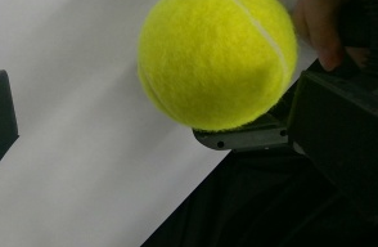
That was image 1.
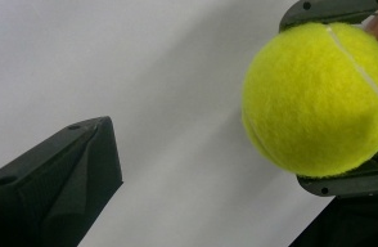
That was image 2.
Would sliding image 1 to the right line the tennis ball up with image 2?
yes
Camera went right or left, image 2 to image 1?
right
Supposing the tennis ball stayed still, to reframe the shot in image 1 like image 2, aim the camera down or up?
up
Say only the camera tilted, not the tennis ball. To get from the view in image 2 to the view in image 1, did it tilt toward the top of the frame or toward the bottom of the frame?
toward the bottom of the frame
